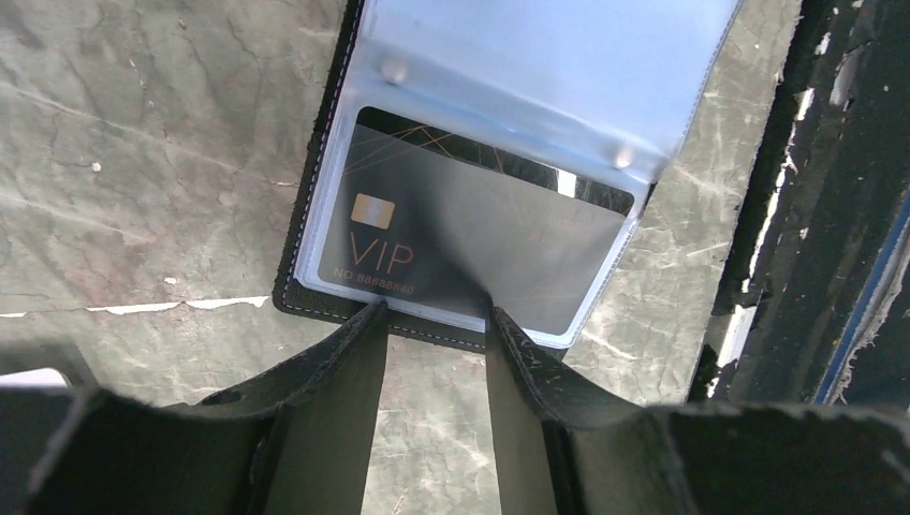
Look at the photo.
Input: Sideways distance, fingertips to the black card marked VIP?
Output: 1.0 cm to the right
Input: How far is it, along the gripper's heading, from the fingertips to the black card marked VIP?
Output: 1.4 cm
